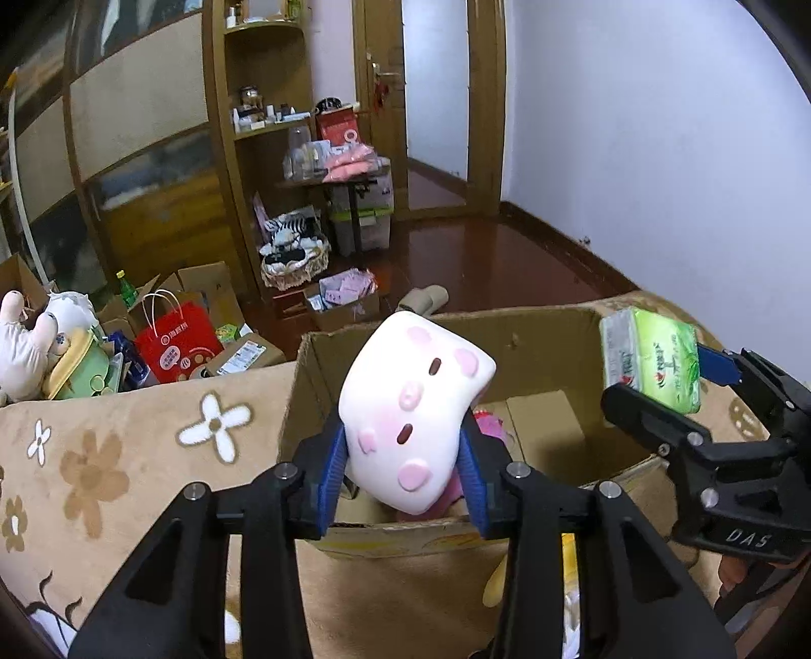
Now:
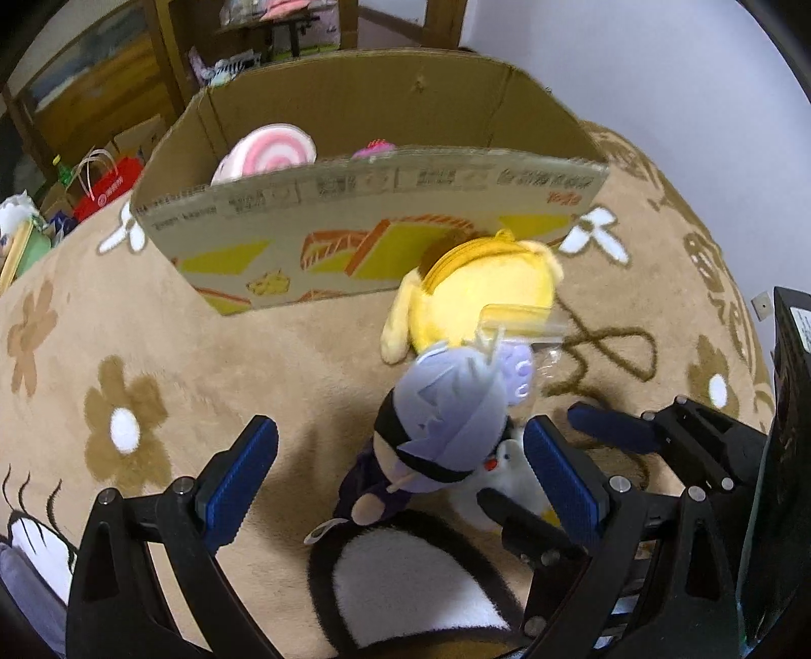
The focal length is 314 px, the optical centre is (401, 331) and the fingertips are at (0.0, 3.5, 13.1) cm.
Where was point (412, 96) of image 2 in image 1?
[508, 352]
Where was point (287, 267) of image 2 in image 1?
[410, 547]
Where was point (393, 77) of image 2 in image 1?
[491, 337]
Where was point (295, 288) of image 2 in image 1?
[410, 552]
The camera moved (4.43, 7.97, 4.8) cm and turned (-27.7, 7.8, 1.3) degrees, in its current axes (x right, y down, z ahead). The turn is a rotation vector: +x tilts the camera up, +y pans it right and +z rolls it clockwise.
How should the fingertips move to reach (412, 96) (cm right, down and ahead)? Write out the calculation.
In image 1: (508, 352)
Lens distortion: too large to triangulate
Depth by eye ≈ 19.7 cm
Right of the camera ≈ 0.9 cm
Down from the camera ≈ -18.6 cm
From the fingertips = (right, down, depth) − fingertips = (0.9, -18.6, 19.7) − (0.0, 3.5, 13.1) = (0.9, -22.1, 6.6) cm
Between the fingers? no
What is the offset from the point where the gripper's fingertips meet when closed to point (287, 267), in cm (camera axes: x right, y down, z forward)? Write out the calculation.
In image 1: (410, 547)
Lens distortion: too large to triangulate
Depth by eye ≈ 16.1 cm
Right of the camera ≈ -6.3 cm
Down from the camera ≈ -3.5 cm
From the fingertips = (right, down, depth) − fingertips = (-6.3, -3.5, 16.1) − (0.0, 3.5, 13.1) = (-6.3, -7.0, 3.0) cm
Between the fingers? no
